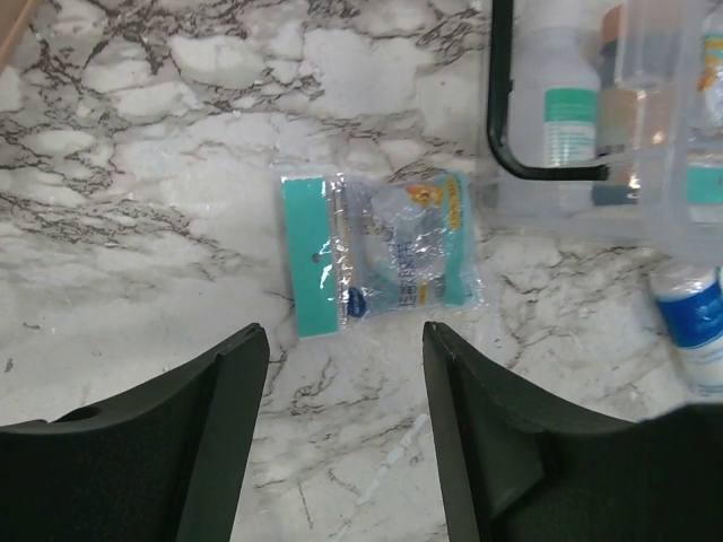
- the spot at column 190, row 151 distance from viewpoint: 0.200 metres
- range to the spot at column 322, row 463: 0.238 metres
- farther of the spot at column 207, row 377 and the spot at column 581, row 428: The spot at column 207, row 377
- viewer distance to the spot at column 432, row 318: 0.245 metres
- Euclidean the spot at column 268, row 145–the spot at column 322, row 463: 0.167 metres
